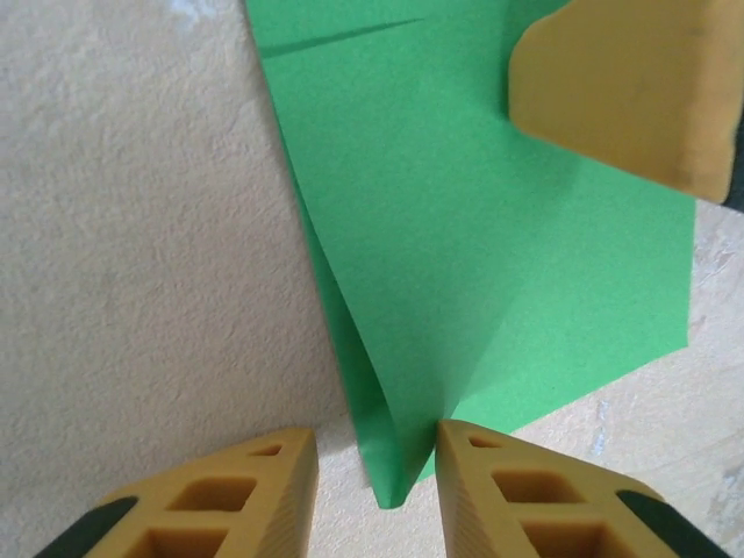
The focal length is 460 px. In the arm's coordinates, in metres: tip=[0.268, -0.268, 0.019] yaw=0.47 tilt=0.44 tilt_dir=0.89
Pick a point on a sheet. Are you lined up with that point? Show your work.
Sheet: pixel (488, 267)
Where the gripper would land: (365, 433)
Offset right in the picture ~ 0.027 m
Offset up in the picture ~ 0.033 m
Picture right, in the arm's axes = (cos(yaw), sin(yaw)) = (cos(0.47), sin(0.47)) = (0.892, 0.453)
Picture up, in the arm's axes = (-sin(yaw), cos(yaw)) = (-0.453, 0.892)
Move = offset right * picture right + offset up * picture up = 0.027 * (0.892, 0.453) + 0.033 * (-0.453, 0.892) = (0.009, 0.042) m
New position = tip + move = (0.268, -0.268) + (0.009, 0.042) = (0.277, -0.226) m
Length of the move = sqrt(0.009**2 + 0.042**2) = 0.043 m
Lined up (within 0.02 m)? 0.043 >= 0.02, so no
